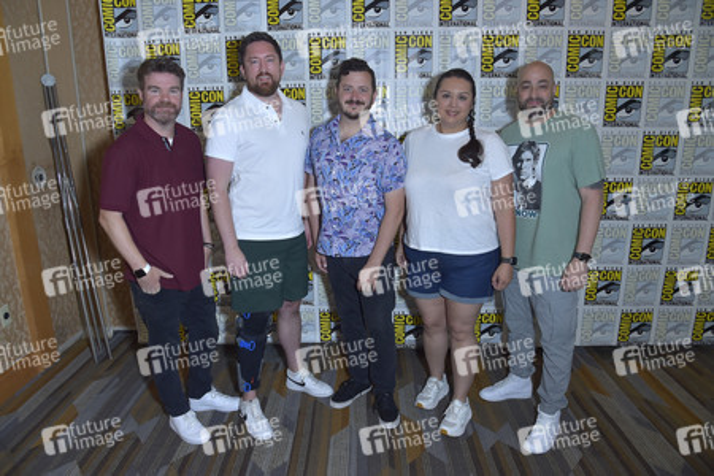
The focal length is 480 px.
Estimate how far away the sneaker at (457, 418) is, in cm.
238.0
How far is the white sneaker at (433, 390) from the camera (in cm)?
254.7
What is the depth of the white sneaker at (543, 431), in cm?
226.5
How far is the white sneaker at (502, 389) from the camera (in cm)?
261.7
